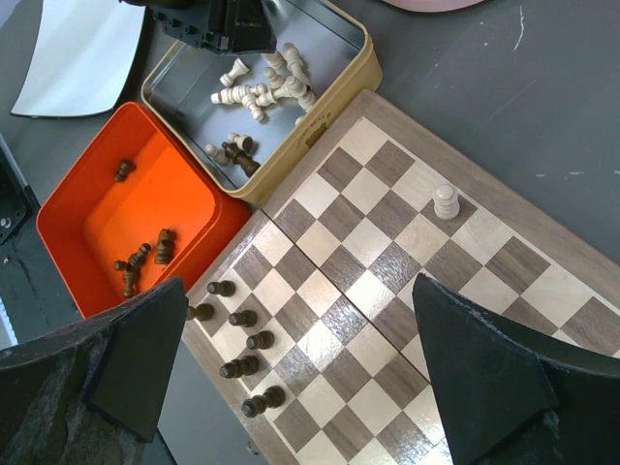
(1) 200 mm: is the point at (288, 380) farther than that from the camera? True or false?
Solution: true
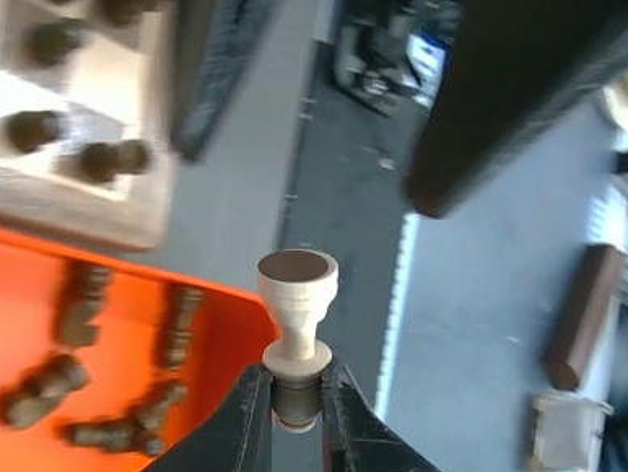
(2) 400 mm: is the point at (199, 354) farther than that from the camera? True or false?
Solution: false
